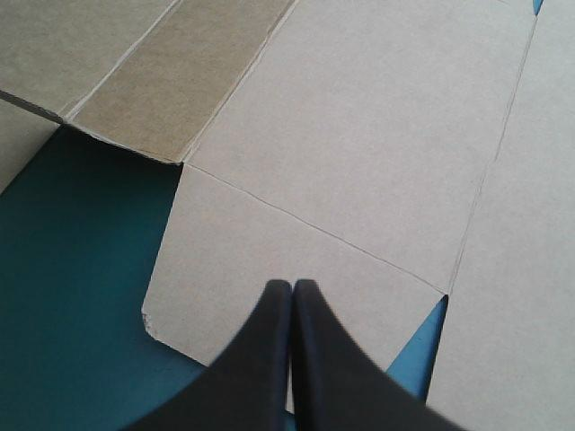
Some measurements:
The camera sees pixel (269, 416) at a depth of 62mm.
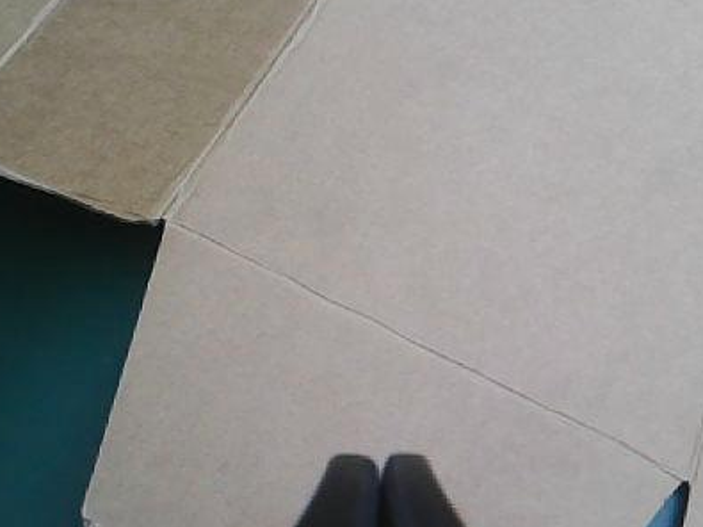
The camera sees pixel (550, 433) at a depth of 272mm.
